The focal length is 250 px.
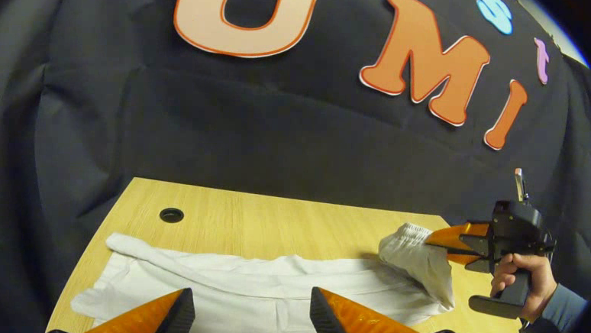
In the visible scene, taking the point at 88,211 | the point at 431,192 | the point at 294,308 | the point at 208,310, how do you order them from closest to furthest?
the point at 208,310
the point at 294,308
the point at 88,211
the point at 431,192

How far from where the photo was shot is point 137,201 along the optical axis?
1.713 feet

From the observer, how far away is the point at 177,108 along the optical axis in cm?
51.3

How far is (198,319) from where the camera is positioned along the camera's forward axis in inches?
11.39

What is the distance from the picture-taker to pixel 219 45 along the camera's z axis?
0.44 meters

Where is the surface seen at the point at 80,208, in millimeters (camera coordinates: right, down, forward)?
(-544, 109, 436)

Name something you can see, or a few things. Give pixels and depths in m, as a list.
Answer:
- white trousers (253, 292): 0.377 m

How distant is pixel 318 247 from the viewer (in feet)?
1.84

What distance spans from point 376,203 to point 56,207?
967mm

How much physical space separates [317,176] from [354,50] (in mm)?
400

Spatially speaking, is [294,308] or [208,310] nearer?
[208,310]

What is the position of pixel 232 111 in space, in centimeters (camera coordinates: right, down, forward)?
(-14.2, -14.9, 54.2)

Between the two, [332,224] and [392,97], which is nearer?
[392,97]

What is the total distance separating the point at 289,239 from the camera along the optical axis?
56.5 centimetres

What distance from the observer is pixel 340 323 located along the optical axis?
0.315ft

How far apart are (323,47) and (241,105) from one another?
240mm

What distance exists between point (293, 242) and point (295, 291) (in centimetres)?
16.6

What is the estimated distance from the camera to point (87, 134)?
427mm
